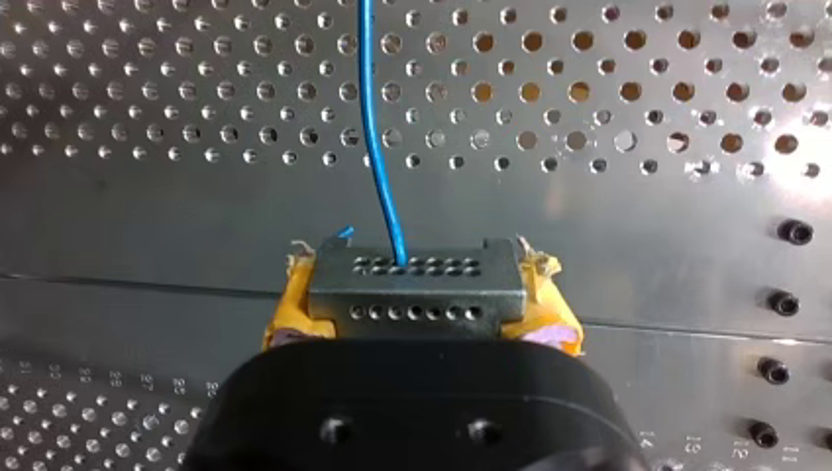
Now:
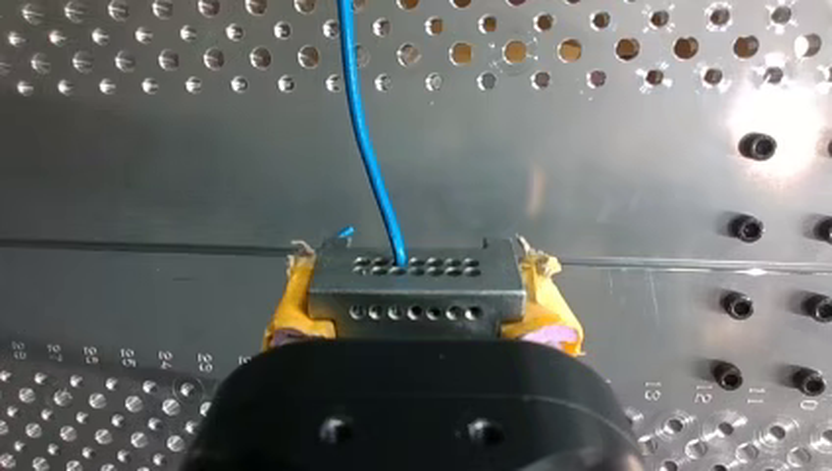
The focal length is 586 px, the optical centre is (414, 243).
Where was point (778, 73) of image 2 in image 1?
[815, 168]
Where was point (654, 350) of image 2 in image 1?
[695, 408]
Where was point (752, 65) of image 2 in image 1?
[791, 160]
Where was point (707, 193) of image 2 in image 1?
[748, 270]
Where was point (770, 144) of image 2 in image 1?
[807, 231]
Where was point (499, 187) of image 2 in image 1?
hidden
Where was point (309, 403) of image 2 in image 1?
on the gripper
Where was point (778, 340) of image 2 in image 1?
[810, 404]
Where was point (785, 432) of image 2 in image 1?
out of view
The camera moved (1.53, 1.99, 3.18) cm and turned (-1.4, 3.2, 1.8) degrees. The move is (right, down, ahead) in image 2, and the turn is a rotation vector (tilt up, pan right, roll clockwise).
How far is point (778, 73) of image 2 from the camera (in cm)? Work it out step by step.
In image 1: (815, 168)
Lens distortion: small
With the camera's turn undone = (815, 168) rotated by (1.4, -3.2, -1.8) degrees = (767, 145)
Parallax in y = 145 - 73 = 72 px
Pixels from centre = 145 - 243 = -98 px
Depth = (focal length · move down - pixels from centre · move ahead) / parallax = (586 · 1.99 - (-98) · 3.18) / 72 = (1166.14 - (-311.64)) / 72 = 1477.78 / 72 = 20.5 cm
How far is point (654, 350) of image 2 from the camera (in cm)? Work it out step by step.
In image 1: (695, 408)
Lens distortion: small
With the camera's turn undone = (695, 408) rotated by (1.4, -3.2, -1.8) degrees = (659, 381)
Parallax in y = 381 - 350 = 31 px
Pixels from centre = 381 - 243 = 138 px
Depth = (focal length · move down - pixels from centre · move ahead) / parallax = (586 · 1.99 - 138 · 3.18) / 31 = (1166.14 - 438.84) / 31 = 727.3 / 31 = 23.5 cm
